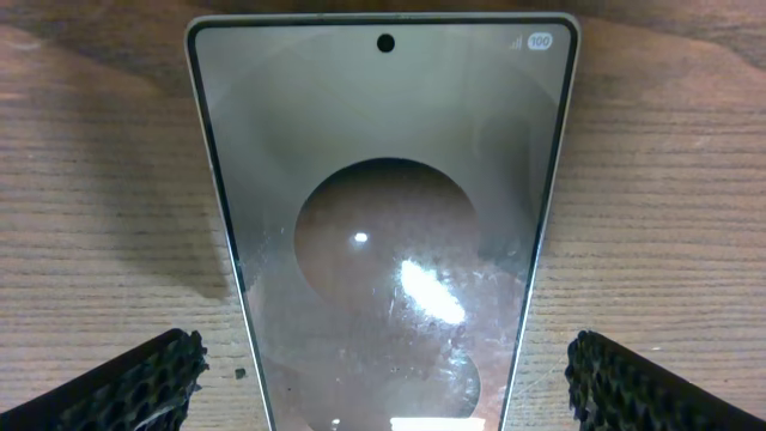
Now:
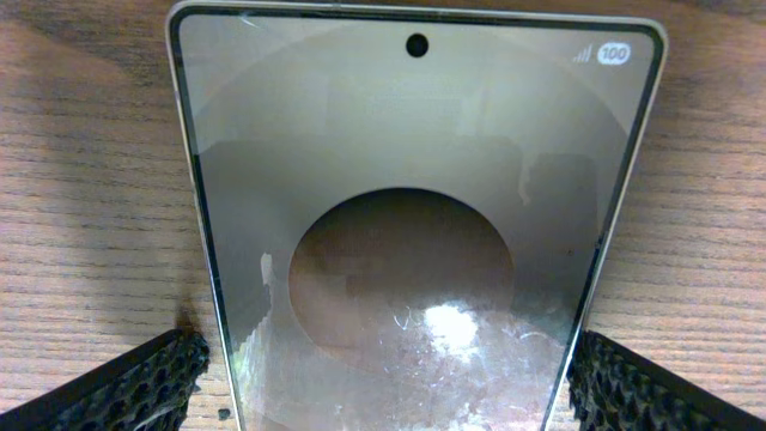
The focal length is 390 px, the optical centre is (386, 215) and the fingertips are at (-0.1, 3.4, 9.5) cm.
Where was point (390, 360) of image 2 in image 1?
[383, 306]
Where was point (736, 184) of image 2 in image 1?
[651, 158]
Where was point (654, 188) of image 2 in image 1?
[587, 164]
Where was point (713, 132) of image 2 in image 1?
[631, 117]
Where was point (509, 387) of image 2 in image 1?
[483, 322]
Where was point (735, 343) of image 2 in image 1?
[662, 288]
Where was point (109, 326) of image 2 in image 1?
[140, 300]
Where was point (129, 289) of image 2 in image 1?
[158, 267]
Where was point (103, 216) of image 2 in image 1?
[135, 205]
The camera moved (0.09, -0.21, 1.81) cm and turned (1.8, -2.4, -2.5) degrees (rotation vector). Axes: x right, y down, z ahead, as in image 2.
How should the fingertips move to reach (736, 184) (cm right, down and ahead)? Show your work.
Same point in image 1: (651, 158)
Lens distortion: small
Without the rotation = (651, 158) rotated by (-1.8, 2.4, 2.5) degrees = (677, 181)
Disparity in x = 677 − 736 = -59 px
Pixels from centre = 677 − 386 = 291 px
Depth = (focal length × move right − pixels from centre × move ahead) ÷ disparity = (390 × 0.09 − 291 × 1.81) ÷ (-59) = (35.1 − 526.71) ÷ (-59) = -491.61 ÷ (-59) = 8.3 cm
Right of the camera = (x − centre x) × depth ÷ focal length = (736 − 386) × 8.3 ÷ 390 = 7.4 cm
Down from the camera = (y − centre y) × depth ÷ focal length = (184 − 215) × 8.3 ÷ 390 = -0.7 cm
Offset = (right, down, depth) − fingertips = (7.4, -0.7, 8.3) − (-0.1, 3.4, 9.5) = (7.5, -4.1, -1.2) cm
If I closed now, would that point be between the fingertips? no
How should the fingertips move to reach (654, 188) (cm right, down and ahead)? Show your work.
Same point in image 1: (587, 164)
Lens distortion: small
Without the rotation = (587, 164) rotated by (-1.8, 2.4, 2.5) degrees = (609, 185)
Disparity in x = 609 − 654 = -45 px
Pixels from centre = 609 − 386 = 223 px
Depth = (focal length × move right − pixels from centre × move ahead) ÷ disparity = (390 × 0.09 − 223 × 1.81) ÷ (-45) = (35.1 − 403.63) ÷ (-45) = -368.53 ÷ (-45) = 8.2 cm
Right of the camera = (x − centre x) × depth ÷ focal length = (654 − 386) × 8.2 ÷ 390 = 5.6 cm
Down from the camera = (y − centre y) × depth ÷ focal length = (188 − 215) × 8.2 ÷ 390 = -0.6 cm
Offset = (right, down, depth) − fingertips = (5.6, -0.6, 8.2) − (-0.1, 3.4, 9.5) = (5.7, -4.0, -1.3) cm
If I closed now, would that point be between the fingertips? no
